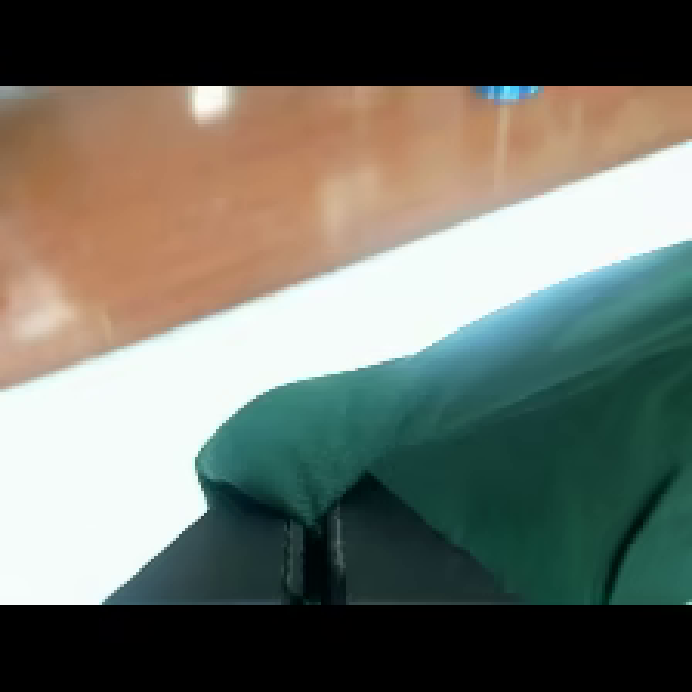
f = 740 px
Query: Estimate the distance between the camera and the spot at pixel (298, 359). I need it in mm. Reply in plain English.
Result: The depth is 893 mm.
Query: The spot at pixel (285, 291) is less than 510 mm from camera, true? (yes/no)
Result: No.
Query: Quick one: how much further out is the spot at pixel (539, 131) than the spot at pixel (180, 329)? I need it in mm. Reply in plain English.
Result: By about 147 mm.
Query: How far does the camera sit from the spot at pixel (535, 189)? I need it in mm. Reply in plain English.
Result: Estimated at 1019 mm.
